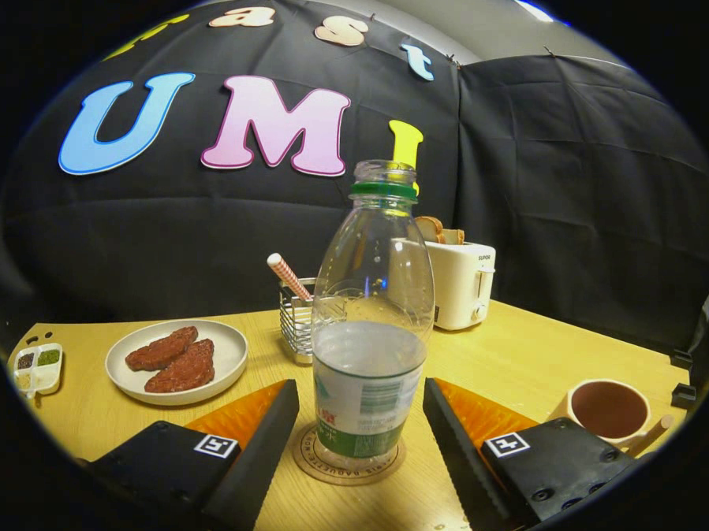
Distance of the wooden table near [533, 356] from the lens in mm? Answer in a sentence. The distance between the lens and the wooden table near [533, 356] is 315 millimeters.
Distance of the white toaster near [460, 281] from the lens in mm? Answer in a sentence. The distance between the lens and the white toaster near [460, 281] is 396 millimeters.
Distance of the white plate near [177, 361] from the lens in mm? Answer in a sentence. The distance between the lens and the white plate near [177, 361] is 240 millimeters.
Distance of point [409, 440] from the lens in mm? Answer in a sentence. The distance between the lens and point [409, 440] is 177 millimeters.
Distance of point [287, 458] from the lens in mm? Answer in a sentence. The distance between the lens and point [287, 458] is 141 millimeters.
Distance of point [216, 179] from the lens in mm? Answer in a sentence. The distance between the lens and point [216, 179] is 423 millimeters.
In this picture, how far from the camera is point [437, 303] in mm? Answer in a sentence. The estimated depth of point [437, 303] from the camera is 424 millimeters.
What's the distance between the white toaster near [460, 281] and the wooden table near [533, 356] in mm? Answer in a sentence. In the real scene, the white toaster near [460, 281] and the wooden table near [533, 356] are separated by 192 millimeters, point to point.
